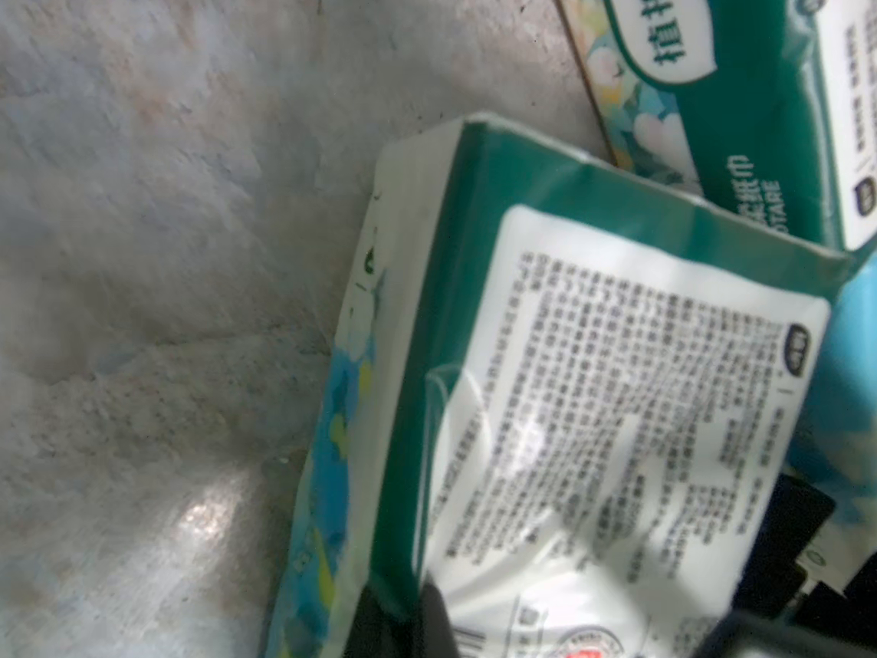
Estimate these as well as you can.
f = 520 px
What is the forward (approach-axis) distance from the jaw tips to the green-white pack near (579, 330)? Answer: roughly 0.6 inches
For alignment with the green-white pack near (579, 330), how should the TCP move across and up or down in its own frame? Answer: right: 1.2 inches, up: 1.8 inches
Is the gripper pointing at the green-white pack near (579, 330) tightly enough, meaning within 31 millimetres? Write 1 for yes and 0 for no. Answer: 0
